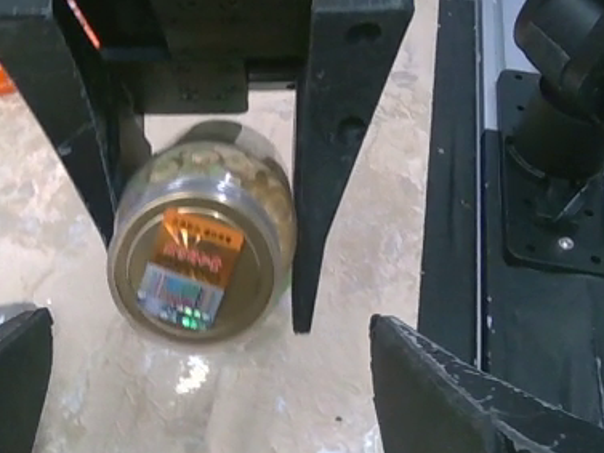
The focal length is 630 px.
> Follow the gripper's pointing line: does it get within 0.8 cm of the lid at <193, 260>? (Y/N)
N
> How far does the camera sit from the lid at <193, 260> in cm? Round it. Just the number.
14
